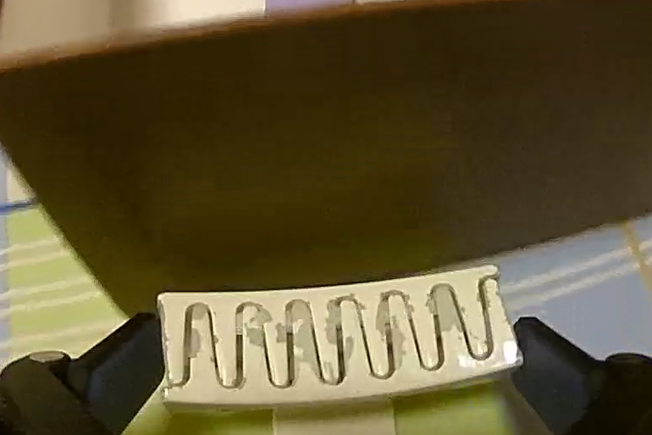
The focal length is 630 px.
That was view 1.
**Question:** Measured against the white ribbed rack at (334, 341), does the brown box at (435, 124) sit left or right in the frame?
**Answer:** Right

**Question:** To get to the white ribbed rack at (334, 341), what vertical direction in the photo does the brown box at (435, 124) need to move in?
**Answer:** Down

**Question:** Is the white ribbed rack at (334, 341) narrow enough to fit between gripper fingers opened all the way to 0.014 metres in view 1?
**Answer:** No

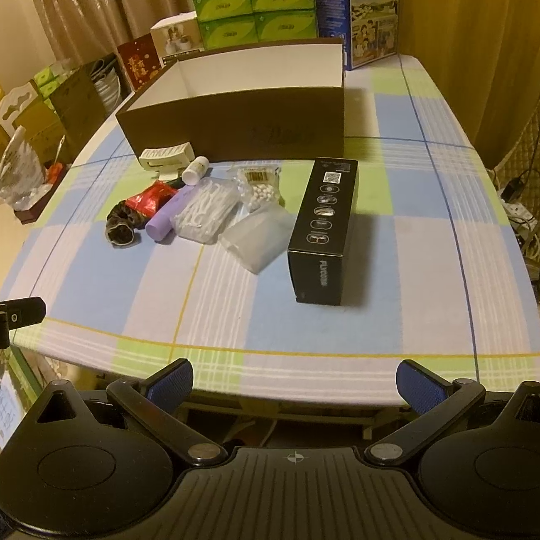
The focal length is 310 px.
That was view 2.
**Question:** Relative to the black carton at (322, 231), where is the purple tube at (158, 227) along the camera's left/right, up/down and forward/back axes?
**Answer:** Left 0.185 metres; up 0.027 metres; forward 0.098 metres

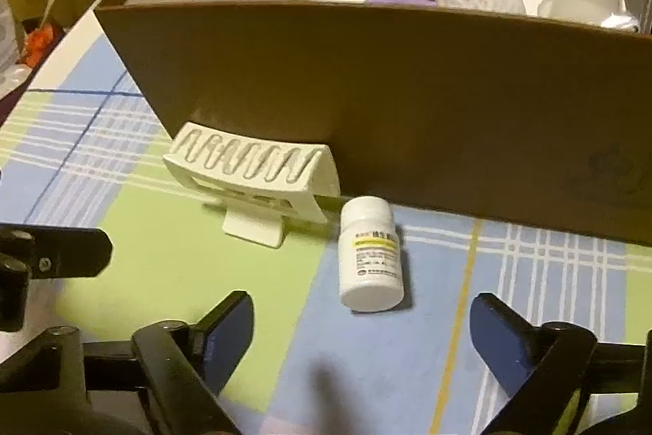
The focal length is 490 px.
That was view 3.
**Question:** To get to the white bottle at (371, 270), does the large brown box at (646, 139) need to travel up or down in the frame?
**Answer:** Down

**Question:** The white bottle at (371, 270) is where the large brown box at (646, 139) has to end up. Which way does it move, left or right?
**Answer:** Left

